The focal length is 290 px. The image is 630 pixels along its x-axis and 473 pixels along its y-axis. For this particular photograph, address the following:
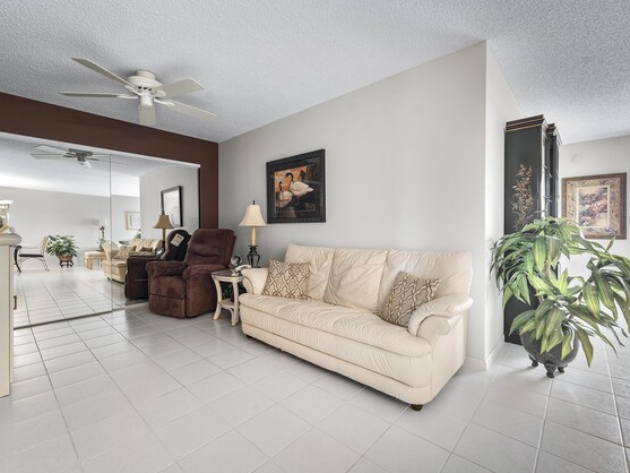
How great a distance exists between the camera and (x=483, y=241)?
2.41m

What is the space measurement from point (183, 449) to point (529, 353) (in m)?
2.58

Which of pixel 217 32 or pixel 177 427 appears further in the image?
pixel 217 32

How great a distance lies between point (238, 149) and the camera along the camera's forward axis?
4788 millimetres

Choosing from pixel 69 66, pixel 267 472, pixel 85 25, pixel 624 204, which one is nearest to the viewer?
pixel 267 472

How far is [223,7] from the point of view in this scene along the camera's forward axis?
200cm

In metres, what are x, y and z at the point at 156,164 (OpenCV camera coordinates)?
(-2.51, -1.14, 4.61)

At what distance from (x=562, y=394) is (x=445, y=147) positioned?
6.61 feet

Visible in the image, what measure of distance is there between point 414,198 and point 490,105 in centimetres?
95

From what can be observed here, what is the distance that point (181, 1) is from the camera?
1.94 m

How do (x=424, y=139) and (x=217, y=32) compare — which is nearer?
(x=217, y=32)

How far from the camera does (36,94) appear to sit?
3.22 m

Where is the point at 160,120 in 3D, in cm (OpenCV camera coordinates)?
(-216, -161, 404)

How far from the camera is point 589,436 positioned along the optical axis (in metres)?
1.65

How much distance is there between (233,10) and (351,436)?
2805 mm

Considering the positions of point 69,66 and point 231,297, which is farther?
point 231,297

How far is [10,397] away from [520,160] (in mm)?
4425

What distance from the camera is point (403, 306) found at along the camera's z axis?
220cm

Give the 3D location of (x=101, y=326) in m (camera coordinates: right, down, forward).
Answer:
(-2.57, 1.08, 3.49)

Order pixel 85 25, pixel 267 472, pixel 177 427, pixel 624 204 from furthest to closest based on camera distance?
pixel 624 204
pixel 85 25
pixel 177 427
pixel 267 472

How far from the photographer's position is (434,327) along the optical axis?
1845mm

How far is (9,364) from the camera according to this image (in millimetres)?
2035

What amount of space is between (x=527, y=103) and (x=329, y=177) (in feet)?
8.23
